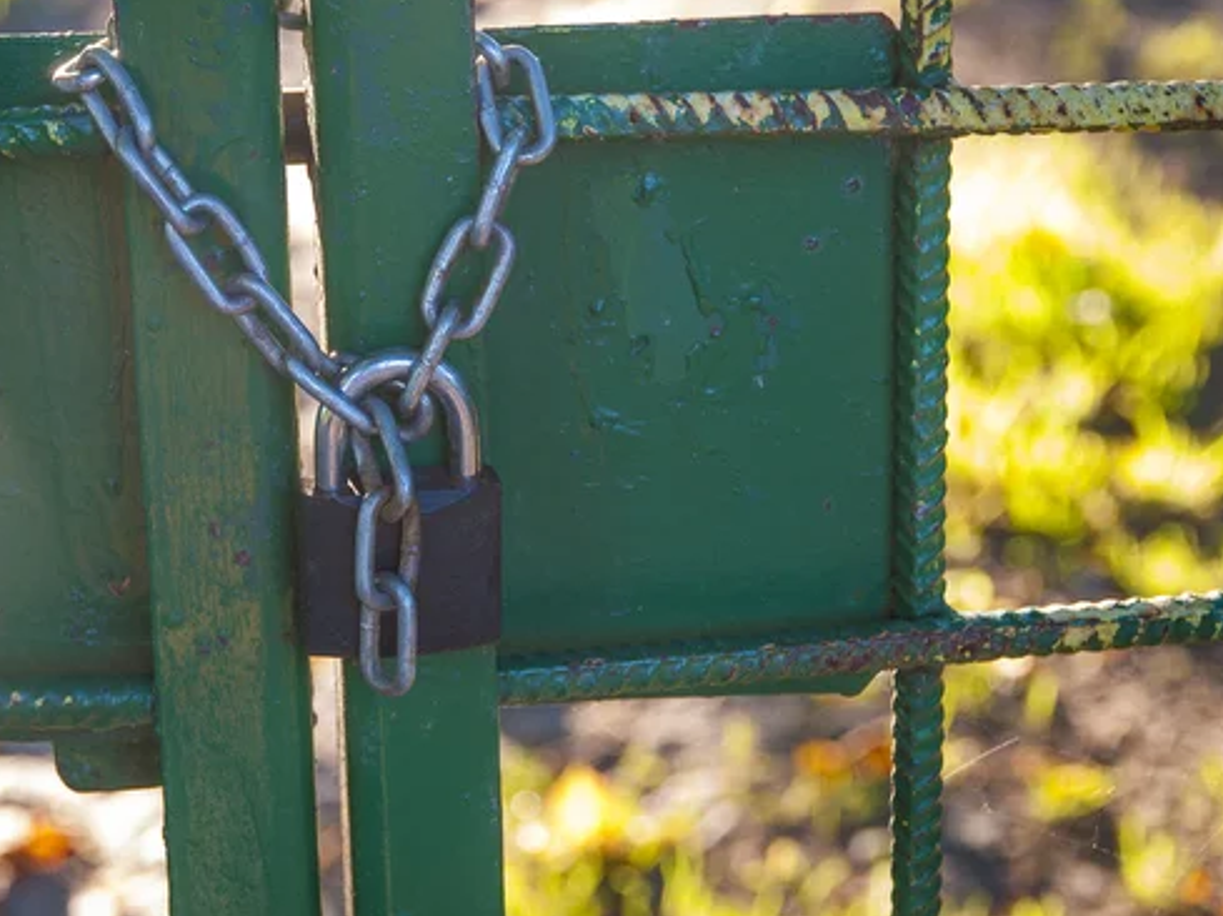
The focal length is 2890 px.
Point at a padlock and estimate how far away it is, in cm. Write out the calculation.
Position in the image: (443, 531)
Opposite edges: (391, 654), (416, 356)
Span in pixels = √((416 - 391)² + (654 - 356)²) = 299 px
Real span ≈ 7.6 cm
Distance from the camera = focal length × real span / span in pixels = 2890 × 7.6 / 299 = 73.5 cm
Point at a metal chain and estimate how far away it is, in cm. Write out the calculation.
Position in the image: (298, 339)
Opposite edges: (108, 48), (413, 679)
Span in pixels = √((413 - 108)² + (679 - 48)²) = 701 px
Real span ≈ 17.3 cm
Distance from the camera = focal length × real span / span in pixels = 2890 × 17.3 / 701 = 71.3 cm
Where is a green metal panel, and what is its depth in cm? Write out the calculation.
Position in the image: (696, 354)
Opposite edges: (666, 634), (731, 23)
Span in pixels = √((731 - 666)² + (634 - 23)²) = 614 px
Real span ≈ 16.7 cm
Distance from the camera = focal length × real span / span in pixels = 2890 × 16.7 / 614 = 78.6 cm
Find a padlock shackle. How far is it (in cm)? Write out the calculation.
Position in the image: (378, 379)
Opposite edges: (318, 424), (476, 409)
Span in pixels = √((476 - 318)² + (424 - 409)²) = 159 px
Real span ≈ 4.0 cm
Distance from the camera = focal length × real span / span in pixels = 2890 × 4.0 / 159 = 72.7 cm
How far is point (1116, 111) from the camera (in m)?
0.790
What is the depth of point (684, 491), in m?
0.796
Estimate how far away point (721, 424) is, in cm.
79.3
